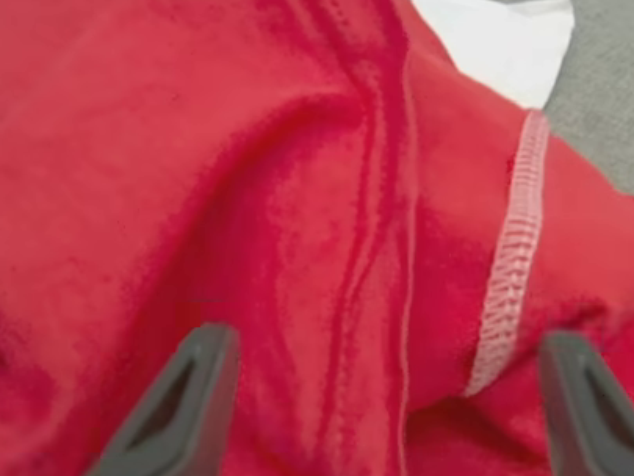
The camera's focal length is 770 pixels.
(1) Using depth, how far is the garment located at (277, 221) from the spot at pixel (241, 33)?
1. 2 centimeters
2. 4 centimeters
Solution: 2.
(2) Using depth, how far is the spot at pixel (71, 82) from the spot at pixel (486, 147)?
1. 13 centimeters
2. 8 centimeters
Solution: 2.
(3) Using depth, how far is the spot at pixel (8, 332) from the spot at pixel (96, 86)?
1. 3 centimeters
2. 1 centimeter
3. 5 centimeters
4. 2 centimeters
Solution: 3.
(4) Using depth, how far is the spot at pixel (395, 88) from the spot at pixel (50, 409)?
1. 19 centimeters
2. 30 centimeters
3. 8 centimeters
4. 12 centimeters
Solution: 3.
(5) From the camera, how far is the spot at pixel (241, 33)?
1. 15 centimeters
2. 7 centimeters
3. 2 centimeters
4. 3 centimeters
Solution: 1.
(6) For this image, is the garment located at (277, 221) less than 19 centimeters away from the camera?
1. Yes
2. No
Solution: 1.
